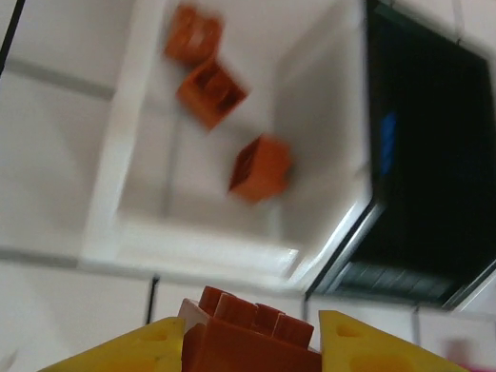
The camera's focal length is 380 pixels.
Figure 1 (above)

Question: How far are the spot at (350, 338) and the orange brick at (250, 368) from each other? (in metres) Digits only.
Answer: 0.022

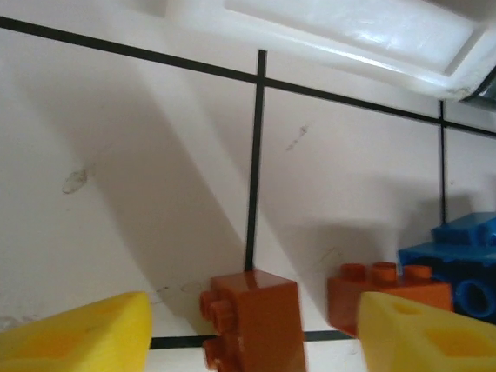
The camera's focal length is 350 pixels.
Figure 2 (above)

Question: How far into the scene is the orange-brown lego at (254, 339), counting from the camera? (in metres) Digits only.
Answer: 0.094

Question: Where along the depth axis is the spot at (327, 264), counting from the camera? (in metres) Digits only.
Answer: 0.141

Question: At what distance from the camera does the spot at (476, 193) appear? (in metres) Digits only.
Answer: 0.176

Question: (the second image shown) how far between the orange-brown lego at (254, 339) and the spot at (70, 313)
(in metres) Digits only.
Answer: 0.047

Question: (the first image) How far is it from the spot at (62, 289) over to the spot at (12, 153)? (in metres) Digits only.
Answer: 0.074

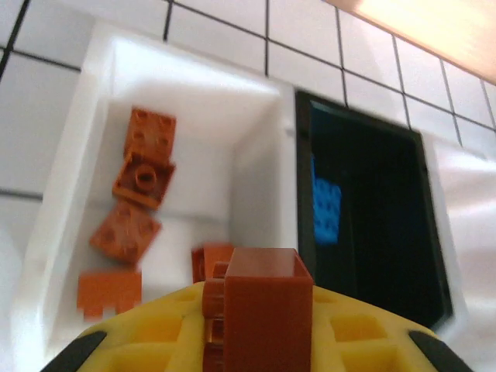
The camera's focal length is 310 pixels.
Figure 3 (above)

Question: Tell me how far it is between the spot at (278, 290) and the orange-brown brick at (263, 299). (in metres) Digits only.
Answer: 0.003

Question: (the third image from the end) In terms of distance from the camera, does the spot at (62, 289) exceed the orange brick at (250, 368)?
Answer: Yep

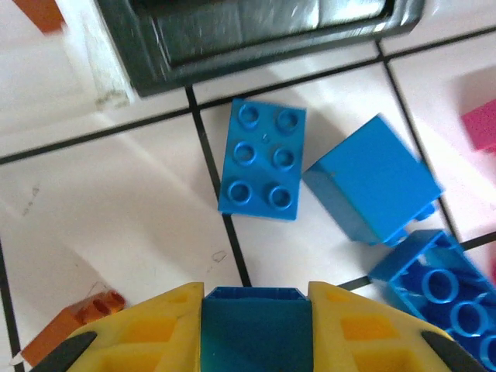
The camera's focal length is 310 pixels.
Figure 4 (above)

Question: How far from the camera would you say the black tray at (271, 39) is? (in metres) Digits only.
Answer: 0.118

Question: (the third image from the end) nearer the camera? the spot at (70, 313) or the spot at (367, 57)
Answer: spot at (70, 313)

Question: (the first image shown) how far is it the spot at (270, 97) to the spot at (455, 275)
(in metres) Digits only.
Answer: 0.172

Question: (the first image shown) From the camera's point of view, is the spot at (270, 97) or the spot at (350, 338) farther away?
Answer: spot at (270, 97)

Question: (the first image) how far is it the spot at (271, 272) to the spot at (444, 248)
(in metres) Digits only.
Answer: 0.142

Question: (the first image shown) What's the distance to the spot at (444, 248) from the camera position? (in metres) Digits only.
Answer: 0.263

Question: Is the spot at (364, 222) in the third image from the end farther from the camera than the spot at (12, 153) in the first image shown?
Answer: Nope

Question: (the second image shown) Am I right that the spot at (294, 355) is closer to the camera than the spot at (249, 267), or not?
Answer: Yep

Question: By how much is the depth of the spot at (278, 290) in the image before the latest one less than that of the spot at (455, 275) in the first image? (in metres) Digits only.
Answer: 0.186

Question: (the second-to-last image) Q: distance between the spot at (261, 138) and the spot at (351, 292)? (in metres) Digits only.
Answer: 0.156

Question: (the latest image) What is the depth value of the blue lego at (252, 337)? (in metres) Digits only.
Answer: 0.080

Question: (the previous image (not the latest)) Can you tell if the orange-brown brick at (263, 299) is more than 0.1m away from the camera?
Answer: Nope

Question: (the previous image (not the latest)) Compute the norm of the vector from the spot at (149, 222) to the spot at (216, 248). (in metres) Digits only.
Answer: 0.045

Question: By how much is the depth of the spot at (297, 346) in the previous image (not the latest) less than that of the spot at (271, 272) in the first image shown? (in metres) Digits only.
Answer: 0.133

